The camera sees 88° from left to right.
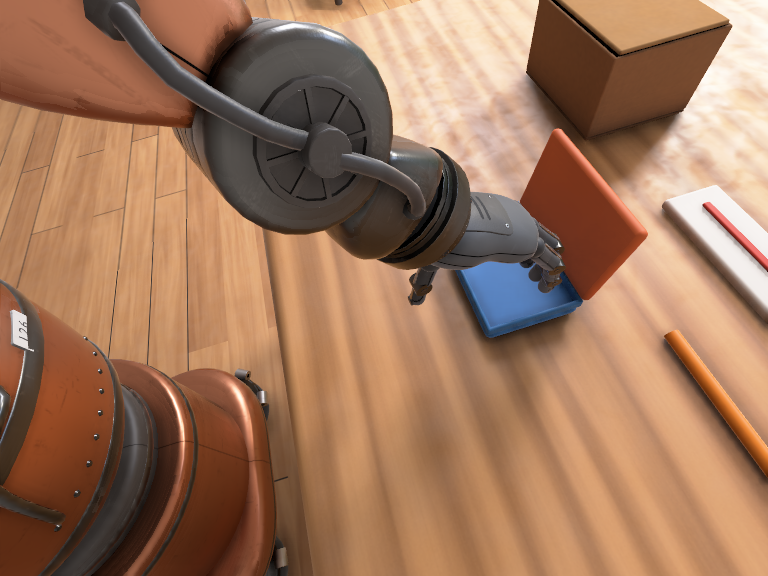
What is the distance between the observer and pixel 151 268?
4.752 ft

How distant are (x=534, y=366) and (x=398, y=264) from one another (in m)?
0.209

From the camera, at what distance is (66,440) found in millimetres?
403

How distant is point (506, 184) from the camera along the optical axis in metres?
0.465

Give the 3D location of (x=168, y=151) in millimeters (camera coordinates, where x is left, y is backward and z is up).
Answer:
(973, -1795, 616)

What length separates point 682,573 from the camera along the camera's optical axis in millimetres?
268

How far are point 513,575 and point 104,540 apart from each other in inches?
20.77

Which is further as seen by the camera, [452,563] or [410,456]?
[410,456]

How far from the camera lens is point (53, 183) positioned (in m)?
1.779

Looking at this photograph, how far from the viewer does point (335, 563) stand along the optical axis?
29.5 centimetres

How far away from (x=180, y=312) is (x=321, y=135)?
1389 mm

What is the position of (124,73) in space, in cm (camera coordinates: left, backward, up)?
(6.5, -10.0, 5.4)

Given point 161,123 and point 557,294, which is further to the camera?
point 557,294

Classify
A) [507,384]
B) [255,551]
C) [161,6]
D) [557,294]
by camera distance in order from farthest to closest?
[255,551] → [557,294] → [507,384] → [161,6]

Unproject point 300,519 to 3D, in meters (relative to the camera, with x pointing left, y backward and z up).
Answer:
(0.204, -0.972, -0.566)

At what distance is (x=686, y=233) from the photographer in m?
0.397

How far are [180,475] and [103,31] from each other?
637mm

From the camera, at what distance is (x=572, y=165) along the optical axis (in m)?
0.333

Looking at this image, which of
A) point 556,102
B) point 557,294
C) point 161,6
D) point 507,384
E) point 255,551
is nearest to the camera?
point 161,6

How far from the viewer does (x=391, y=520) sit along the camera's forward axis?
11.98 inches

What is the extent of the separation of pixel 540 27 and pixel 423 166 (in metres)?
0.470

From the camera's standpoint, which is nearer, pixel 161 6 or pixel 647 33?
pixel 161 6

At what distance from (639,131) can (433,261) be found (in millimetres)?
430
